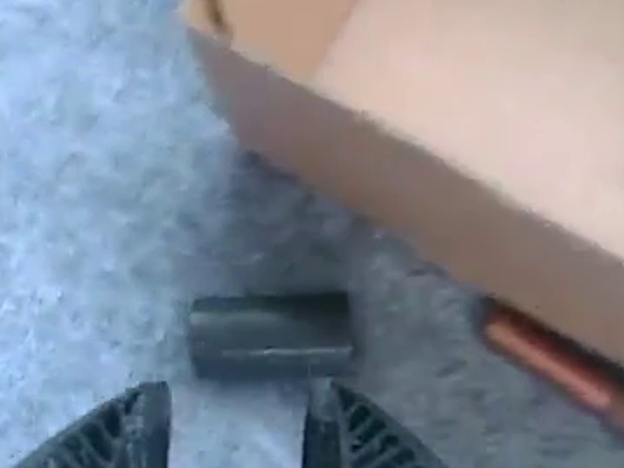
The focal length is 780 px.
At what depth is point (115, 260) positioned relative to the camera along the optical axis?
0.638 ft

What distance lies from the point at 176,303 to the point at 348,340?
0.147 feet

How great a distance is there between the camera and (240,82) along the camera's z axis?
0.493ft

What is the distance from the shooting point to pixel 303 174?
0.593 feet

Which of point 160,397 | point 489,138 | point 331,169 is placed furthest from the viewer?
point 489,138

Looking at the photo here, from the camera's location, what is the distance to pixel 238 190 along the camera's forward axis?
19.7cm

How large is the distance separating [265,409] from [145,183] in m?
0.07

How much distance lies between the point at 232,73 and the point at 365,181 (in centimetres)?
3.3

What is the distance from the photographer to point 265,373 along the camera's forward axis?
0.571ft

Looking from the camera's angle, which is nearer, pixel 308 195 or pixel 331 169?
pixel 331 169

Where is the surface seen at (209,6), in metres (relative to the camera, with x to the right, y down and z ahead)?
(-0.019, -0.043, 0.148)

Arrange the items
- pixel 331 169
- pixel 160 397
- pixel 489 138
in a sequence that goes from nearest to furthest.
pixel 160 397 → pixel 331 169 → pixel 489 138

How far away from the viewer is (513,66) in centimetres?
19.9

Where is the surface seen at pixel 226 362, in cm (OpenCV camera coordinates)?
(-1.9, 2.9, 17.3)

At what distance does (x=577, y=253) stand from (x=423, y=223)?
0.126 ft

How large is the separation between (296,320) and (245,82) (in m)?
0.05

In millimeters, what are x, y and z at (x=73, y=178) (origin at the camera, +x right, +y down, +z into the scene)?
(-63, -15, 205)

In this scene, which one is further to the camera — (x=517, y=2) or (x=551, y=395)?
(x=517, y=2)

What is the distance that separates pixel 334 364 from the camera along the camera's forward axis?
0.17 meters

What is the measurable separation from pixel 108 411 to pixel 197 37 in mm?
69

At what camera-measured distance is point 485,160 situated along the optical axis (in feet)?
0.62

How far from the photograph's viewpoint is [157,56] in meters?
0.22
